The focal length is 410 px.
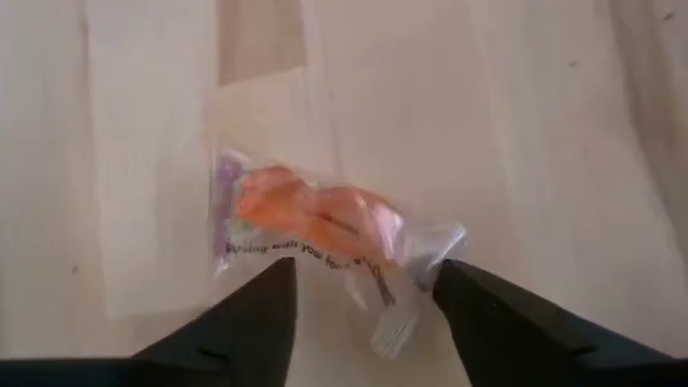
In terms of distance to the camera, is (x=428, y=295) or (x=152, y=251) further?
(x=152, y=251)

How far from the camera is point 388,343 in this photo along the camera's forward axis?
10.3 cm

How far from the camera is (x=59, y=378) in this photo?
0.034m

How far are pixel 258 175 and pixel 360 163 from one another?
0.029 m

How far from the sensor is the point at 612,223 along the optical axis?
10.1 cm

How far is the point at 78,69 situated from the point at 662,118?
179 mm

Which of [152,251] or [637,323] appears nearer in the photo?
[637,323]

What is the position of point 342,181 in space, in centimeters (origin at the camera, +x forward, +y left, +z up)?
(11.1, 0.1, 0.3)

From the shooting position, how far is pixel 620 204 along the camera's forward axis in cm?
10.1

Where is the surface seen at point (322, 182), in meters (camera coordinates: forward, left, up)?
(0.111, 0.006, 0.003)

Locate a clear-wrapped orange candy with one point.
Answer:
(313, 223)

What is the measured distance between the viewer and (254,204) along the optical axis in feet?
0.373

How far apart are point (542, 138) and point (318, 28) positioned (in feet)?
0.234

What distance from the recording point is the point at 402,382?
0.102 meters

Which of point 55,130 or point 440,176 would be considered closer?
point 440,176

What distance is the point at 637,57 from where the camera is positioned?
0.342ft

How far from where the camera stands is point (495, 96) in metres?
0.110

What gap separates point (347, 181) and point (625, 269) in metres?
0.072
